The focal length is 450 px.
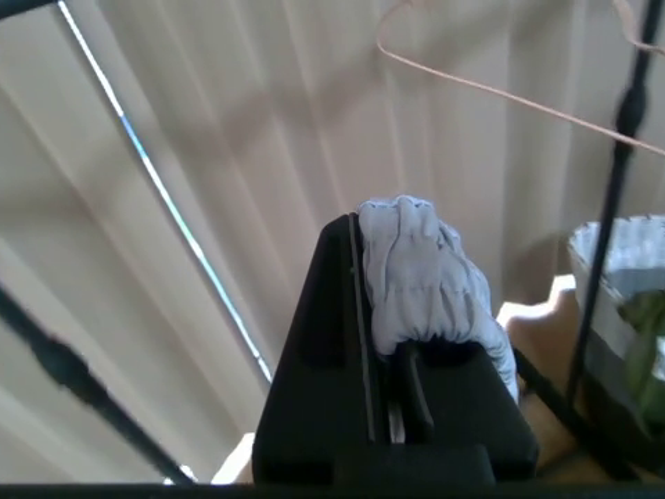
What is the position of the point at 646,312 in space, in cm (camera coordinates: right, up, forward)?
(45.9, -9.2, 65.2)

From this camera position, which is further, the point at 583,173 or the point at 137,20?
the point at 583,173

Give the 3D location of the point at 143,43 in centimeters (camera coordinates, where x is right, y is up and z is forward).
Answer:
(-22.8, 24.9, 54.0)

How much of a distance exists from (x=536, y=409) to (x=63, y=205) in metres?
1.066

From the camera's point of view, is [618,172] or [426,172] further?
[426,172]

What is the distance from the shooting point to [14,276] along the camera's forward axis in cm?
62.6

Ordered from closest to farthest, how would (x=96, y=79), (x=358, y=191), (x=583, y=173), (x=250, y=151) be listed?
1. (x=96, y=79)
2. (x=250, y=151)
3. (x=358, y=191)
4. (x=583, y=173)

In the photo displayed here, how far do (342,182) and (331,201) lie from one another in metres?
0.039

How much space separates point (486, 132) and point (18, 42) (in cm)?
70.5

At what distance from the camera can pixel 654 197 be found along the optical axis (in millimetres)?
1157

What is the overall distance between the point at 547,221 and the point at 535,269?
0.537ft

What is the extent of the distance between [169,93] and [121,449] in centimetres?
77.9

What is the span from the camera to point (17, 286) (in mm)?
635

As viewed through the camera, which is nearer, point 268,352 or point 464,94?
point 464,94

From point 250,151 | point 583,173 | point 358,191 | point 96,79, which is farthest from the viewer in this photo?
point 583,173

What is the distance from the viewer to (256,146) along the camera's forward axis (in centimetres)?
67.5

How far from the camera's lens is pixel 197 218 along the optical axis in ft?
2.229

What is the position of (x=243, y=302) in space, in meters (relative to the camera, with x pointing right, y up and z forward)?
(-0.162, -0.096, 0.817)

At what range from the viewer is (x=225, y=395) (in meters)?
1.014

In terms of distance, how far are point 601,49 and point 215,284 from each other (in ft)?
2.688

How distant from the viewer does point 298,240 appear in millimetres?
798

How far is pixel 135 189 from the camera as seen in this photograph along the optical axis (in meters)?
0.623

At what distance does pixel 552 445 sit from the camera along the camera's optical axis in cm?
100.3
